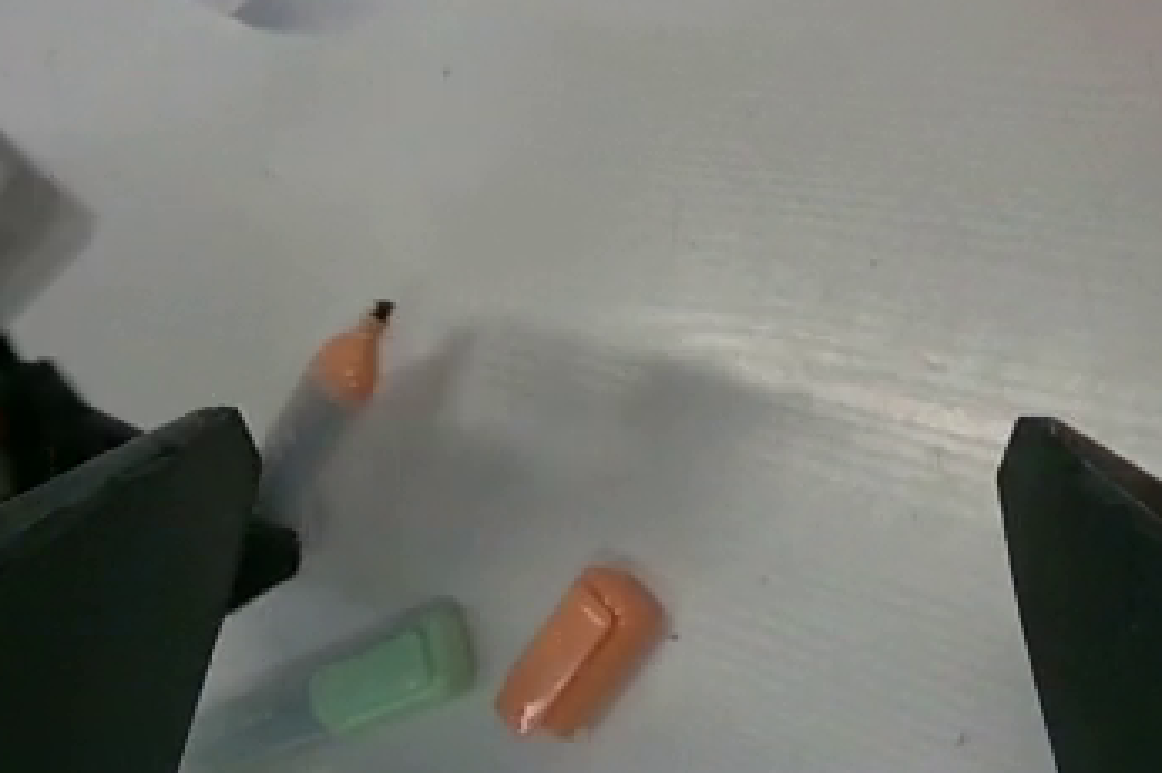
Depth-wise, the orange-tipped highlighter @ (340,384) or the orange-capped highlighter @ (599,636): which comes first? The orange-capped highlighter
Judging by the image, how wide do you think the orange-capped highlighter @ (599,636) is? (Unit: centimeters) 2.4 cm
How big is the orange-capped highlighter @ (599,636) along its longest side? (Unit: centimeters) 4.7 cm
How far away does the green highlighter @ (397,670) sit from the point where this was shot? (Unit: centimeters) 35.0 cm
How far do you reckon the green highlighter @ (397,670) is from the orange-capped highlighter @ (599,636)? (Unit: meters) 0.063 m
